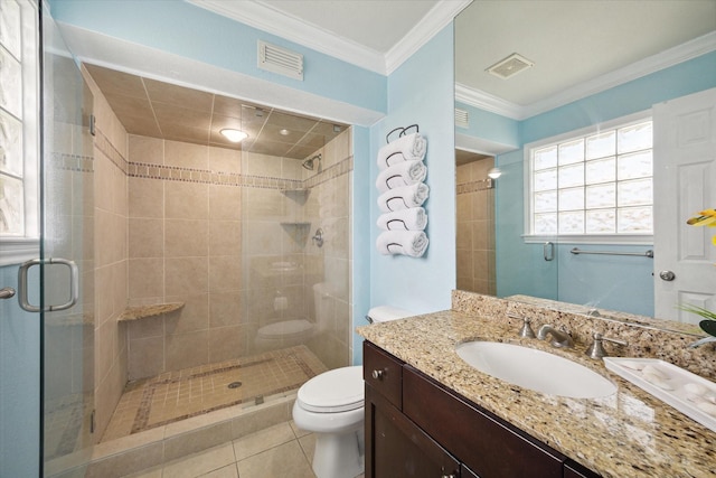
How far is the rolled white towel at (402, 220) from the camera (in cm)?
165.0
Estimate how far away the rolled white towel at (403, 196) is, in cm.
164.6
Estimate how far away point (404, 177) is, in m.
1.659
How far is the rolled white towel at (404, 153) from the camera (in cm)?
163.1
